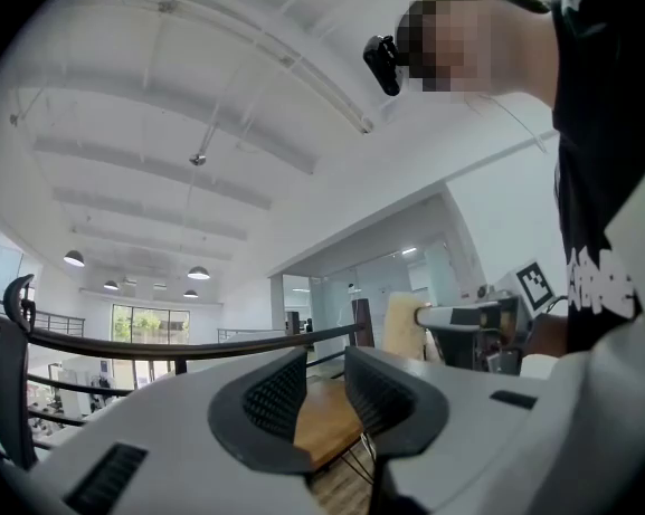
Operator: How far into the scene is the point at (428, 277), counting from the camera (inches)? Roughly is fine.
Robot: 129 in.
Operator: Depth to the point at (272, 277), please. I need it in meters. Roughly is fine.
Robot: 4.06 m.
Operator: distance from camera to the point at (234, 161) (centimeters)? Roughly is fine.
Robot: 269 cm.
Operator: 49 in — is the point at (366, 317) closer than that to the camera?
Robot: No.
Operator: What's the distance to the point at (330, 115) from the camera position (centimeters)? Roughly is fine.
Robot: 205 cm.
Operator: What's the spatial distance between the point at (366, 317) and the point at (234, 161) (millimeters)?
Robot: 3369 mm.
